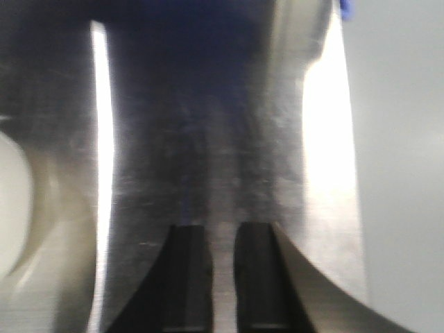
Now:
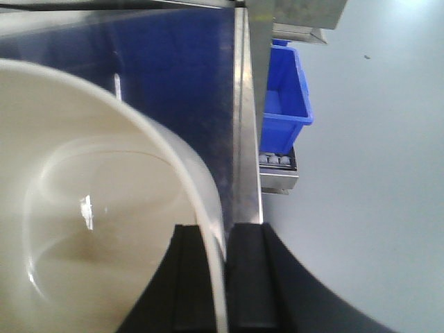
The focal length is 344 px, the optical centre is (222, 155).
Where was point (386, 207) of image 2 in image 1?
[422, 108]
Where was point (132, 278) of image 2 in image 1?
out of view
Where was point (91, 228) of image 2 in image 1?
out of view
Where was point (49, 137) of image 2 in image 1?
out of view
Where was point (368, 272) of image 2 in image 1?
[393, 178]
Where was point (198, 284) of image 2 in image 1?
on the gripper
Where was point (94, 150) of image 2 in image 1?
out of view
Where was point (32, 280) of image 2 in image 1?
out of view
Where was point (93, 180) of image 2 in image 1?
out of view
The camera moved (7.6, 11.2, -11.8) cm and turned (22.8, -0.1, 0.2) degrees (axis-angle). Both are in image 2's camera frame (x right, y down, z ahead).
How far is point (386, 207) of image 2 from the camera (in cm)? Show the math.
Same point in image 1: (422, 108)
Lens distortion: small
With the camera's turn undone = (422, 108) rotated by (-22.8, 0.1, -0.2) degrees = (428, 247)
Shift in x = 428 - 386 = 42 px
Pixels from centre = 428 - 222 = 206 px
Depth = (focal length * move right - pixels from centre * move ahead) / shift = (344 * 7.6 - 206 * (-11.8)) / 42 = (2614.4 - (-2430.8)) / 42 = 5045.2 / 42 = 120.1 cm
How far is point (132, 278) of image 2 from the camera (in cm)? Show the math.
Same point in image 1: out of view, so can't triangulate
Depth by eye: about 17.4 cm
